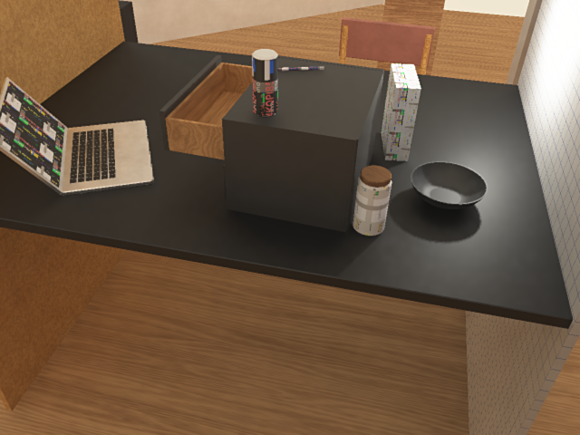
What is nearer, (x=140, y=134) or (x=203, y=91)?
(x=203, y=91)

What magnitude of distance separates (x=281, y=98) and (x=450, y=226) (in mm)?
496

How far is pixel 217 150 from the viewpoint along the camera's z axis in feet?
4.078

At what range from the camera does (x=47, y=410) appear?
183.8 cm

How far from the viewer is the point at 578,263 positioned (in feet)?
3.543

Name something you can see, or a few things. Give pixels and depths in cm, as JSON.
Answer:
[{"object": "can", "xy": [265, 82], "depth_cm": 112.3}, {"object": "bowl", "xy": [449, 185], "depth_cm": 140.6}, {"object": "box", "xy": [400, 111], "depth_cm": 141.4}, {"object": "jar", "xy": [372, 200], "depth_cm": 118.0}]

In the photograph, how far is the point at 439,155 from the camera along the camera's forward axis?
153.3 cm

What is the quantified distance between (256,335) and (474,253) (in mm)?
1119

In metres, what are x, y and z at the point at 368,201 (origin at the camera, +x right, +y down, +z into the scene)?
(0.170, -0.034, 1.184)

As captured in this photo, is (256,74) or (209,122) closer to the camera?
(256,74)

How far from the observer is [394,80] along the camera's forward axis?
141.0 cm

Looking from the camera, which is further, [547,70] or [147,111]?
[147,111]

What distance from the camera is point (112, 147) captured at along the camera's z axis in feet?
4.934

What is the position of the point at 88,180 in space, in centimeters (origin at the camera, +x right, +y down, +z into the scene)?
(-50.8, -9.3, 137.4)

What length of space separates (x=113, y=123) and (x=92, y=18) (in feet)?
1.863

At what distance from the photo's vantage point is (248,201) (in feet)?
4.206

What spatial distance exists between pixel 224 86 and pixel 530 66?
1.004m

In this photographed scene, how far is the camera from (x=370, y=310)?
2228 mm
